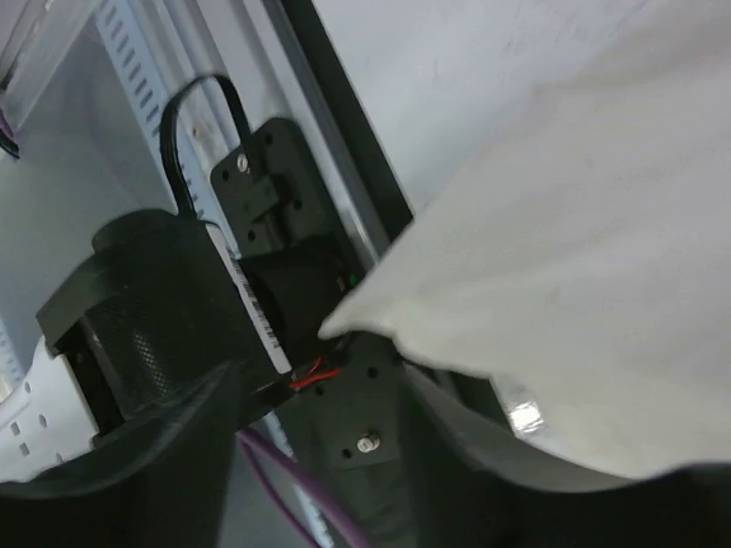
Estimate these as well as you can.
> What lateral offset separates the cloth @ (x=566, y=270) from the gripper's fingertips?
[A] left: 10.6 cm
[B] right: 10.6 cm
B
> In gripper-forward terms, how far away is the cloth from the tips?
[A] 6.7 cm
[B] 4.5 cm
A
